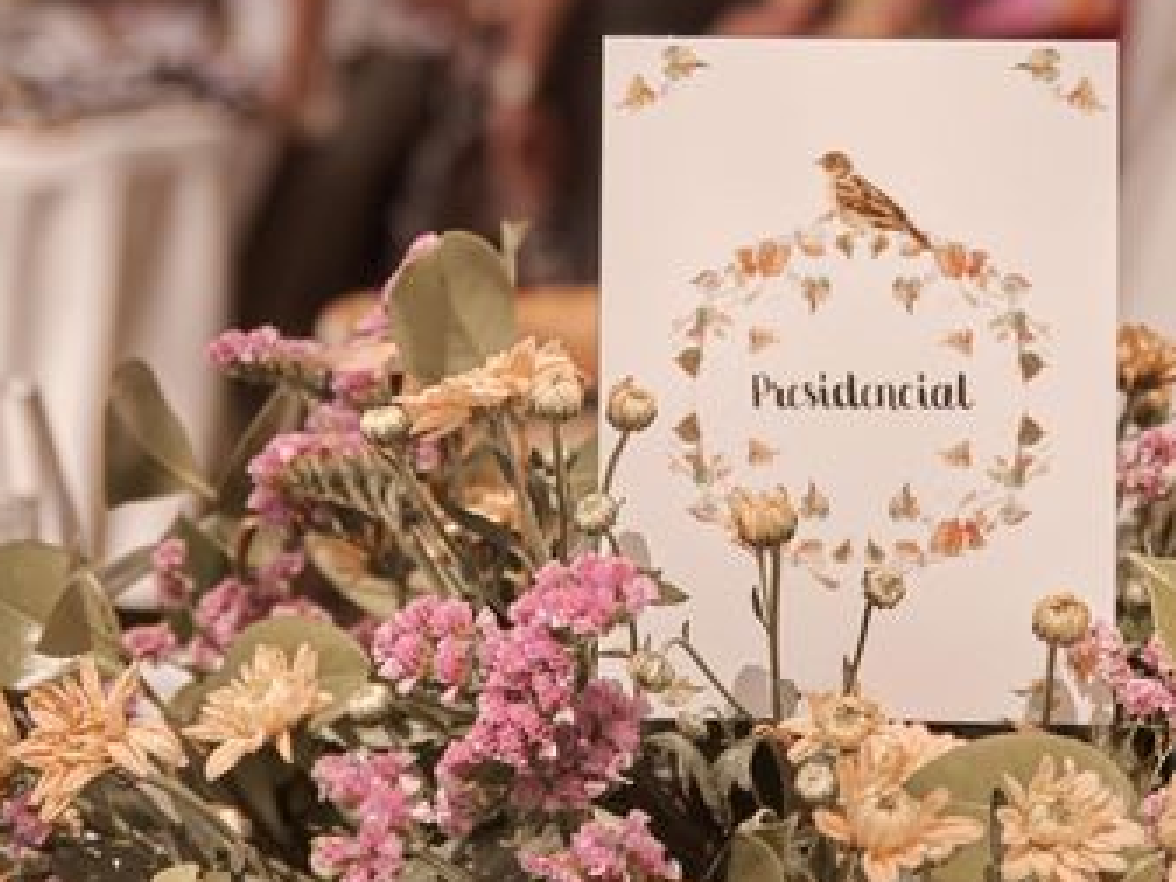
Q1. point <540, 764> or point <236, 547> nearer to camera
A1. Point <540, 764>.

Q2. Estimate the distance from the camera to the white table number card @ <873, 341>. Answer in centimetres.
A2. Around 120 cm.

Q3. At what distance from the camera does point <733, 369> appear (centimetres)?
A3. Around 120 cm.

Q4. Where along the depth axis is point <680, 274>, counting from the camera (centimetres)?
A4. Around 120 cm.

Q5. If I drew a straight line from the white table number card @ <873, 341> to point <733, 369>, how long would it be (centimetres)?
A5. Around 4 cm.

